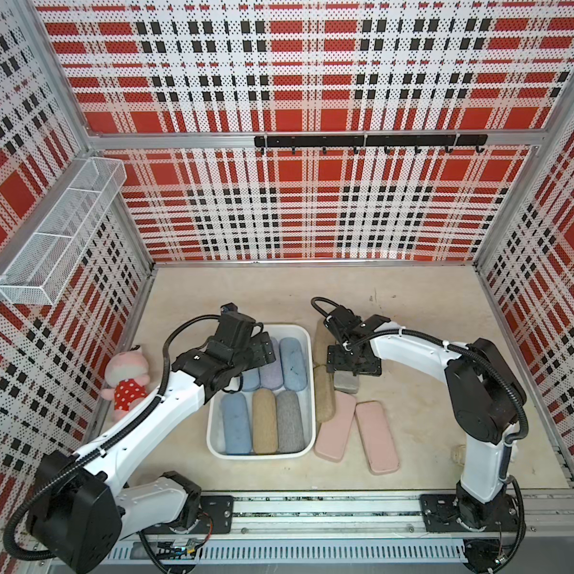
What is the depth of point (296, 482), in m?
0.801
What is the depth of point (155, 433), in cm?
47.8
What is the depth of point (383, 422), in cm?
86.0
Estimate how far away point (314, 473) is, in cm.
80.9
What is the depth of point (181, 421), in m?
0.529
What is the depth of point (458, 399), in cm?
51.5
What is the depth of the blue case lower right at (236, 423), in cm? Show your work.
Actual size ≈ 15.1 cm
Opposite edges: (233, 392), (239, 454)
Size in the image = √((239 - 233)² + (454 - 392)²) = 62 px
Focal length ≈ 350 px
Depth = focal length × actual size / size in the image = 350 × 15.1 / 62 = 85.2 cm
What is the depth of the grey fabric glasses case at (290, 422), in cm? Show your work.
Actual size ≈ 15.1 cm
Opposite edges: (288, 390), (291, 453)
Size in the image = √((291 - 288)² + (453 - 390)²) = 63 px
Depth = focal length × actual size / size in the image = 350 × 15.1 / 63 = 83.9 cm
